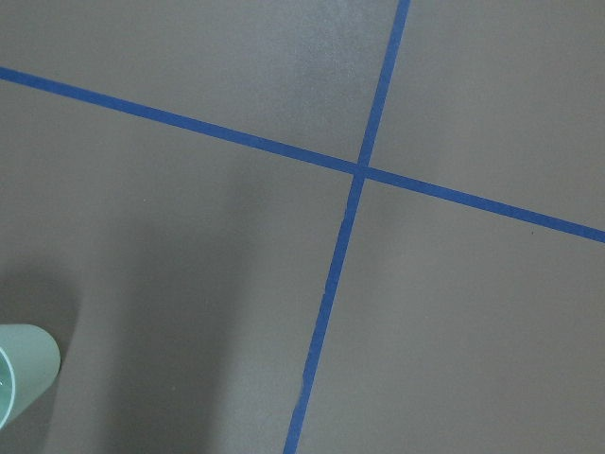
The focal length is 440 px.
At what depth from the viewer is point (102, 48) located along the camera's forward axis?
36.8 centimetres

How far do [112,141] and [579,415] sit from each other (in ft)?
1.516

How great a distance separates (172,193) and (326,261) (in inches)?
5.55

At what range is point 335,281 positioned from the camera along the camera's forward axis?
0.369m

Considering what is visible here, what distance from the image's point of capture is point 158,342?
1.164 feet

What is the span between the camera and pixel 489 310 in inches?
14.81

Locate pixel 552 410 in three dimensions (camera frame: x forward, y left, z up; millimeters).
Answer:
(374, -216, -160)

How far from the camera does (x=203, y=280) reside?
36.1 cm

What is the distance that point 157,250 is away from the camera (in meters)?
0.360

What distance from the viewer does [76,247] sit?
35.5 centimetres

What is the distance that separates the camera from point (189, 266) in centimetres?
36.1

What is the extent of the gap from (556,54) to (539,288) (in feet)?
0.699

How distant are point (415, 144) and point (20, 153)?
0.331 meters

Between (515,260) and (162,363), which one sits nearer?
(162,363)

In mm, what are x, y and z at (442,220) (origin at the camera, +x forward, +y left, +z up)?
(378, -122, 4)

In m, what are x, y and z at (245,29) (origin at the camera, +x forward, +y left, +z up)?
(0.377, 0.050, 0.169)

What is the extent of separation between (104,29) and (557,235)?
43.1 centimetres

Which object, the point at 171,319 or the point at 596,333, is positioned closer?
the point at 171,319

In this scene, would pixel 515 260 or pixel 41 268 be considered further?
pixel 515 260

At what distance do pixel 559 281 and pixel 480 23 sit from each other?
241 mm

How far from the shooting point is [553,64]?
1.295 feet
